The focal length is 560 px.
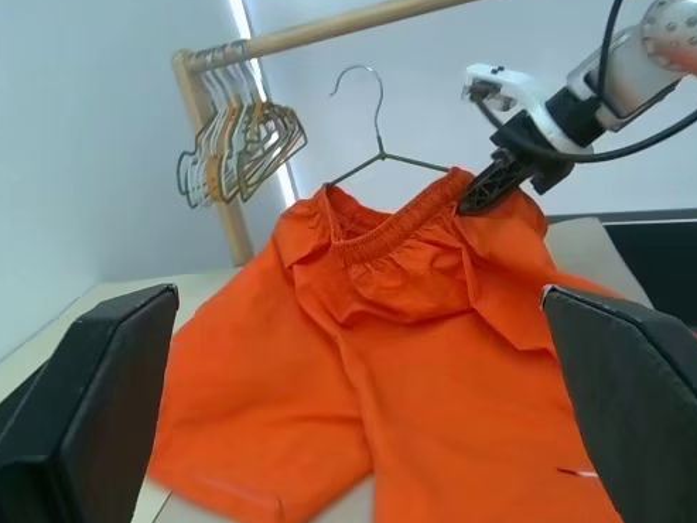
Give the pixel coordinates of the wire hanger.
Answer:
(381, 153)

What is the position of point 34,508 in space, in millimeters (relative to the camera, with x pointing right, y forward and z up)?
(-36, 61, -29)

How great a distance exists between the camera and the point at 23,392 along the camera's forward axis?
65mm

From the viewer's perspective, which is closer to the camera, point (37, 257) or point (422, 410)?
point (422, 410)

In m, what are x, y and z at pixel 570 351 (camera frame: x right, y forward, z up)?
(0.039, 0.101, -0.016)

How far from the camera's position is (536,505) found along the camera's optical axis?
0.32 m

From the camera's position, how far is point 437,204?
480 mm

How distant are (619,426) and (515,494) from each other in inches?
10.75

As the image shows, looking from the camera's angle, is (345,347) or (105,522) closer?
(105,522)

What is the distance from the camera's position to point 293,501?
354 mm

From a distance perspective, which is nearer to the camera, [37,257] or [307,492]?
[307,492]

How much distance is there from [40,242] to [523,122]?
0.66 meters

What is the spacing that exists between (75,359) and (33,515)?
0.02m

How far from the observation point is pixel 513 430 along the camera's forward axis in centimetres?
37.6

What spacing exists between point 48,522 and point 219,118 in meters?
0.81

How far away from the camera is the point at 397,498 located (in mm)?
334

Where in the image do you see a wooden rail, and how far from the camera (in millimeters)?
(422, 3), 701 millimeters

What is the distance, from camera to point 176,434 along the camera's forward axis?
1.393 ft

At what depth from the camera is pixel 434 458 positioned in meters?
0.36
